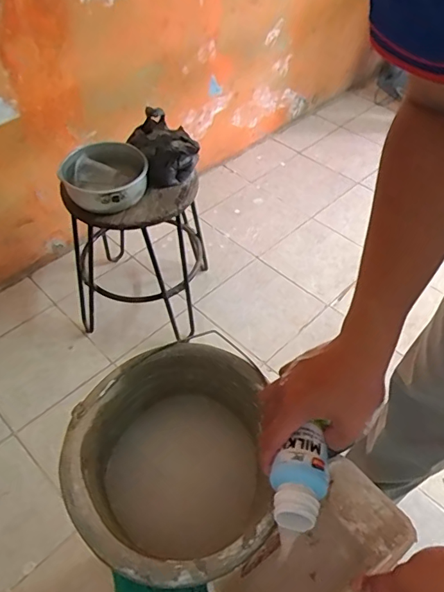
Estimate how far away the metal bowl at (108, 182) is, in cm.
106.5
